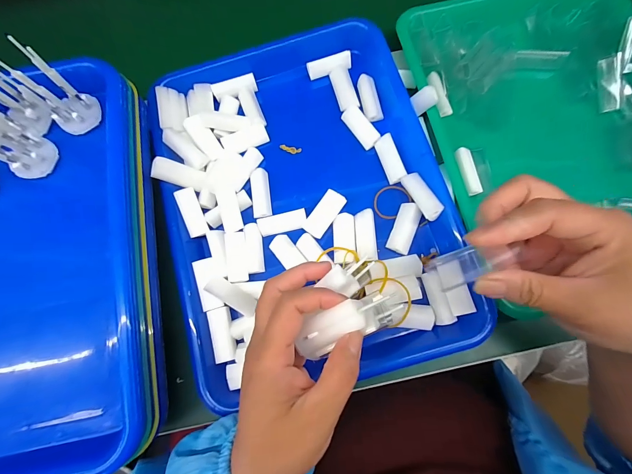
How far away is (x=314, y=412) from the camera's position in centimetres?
16.8

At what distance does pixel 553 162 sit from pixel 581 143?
3.9 cm

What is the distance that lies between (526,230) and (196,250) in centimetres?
25.5

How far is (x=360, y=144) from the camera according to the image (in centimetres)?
30.6

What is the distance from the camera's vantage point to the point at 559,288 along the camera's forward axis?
0.163 metres

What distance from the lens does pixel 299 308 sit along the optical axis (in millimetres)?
179

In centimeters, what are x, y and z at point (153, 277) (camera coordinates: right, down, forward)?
(-13.8, 3.5, 25.9)

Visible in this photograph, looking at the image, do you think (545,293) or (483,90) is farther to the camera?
(483,90)

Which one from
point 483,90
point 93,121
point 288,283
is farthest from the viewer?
point 483,90

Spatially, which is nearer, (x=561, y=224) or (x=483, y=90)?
(x=561, y=224)

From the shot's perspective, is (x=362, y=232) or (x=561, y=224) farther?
(x=362, y=232)

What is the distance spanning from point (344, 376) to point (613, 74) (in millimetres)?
401

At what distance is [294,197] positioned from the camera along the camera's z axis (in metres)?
0.302

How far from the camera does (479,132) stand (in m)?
0.301

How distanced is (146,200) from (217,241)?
0.071 meters

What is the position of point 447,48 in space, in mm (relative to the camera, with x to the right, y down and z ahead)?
(138, -197, 317)

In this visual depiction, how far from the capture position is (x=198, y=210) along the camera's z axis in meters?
0.284

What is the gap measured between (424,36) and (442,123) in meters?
0.105

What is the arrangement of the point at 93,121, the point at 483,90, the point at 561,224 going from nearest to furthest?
the point at 561,224 < the point at 93,121 < the point at 483,90

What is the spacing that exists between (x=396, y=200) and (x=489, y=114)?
13.3cm

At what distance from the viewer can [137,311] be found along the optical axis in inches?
9.08

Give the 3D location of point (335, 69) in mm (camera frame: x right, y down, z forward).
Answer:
(20, -175, 317)

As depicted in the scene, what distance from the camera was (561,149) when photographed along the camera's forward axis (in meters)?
0.314
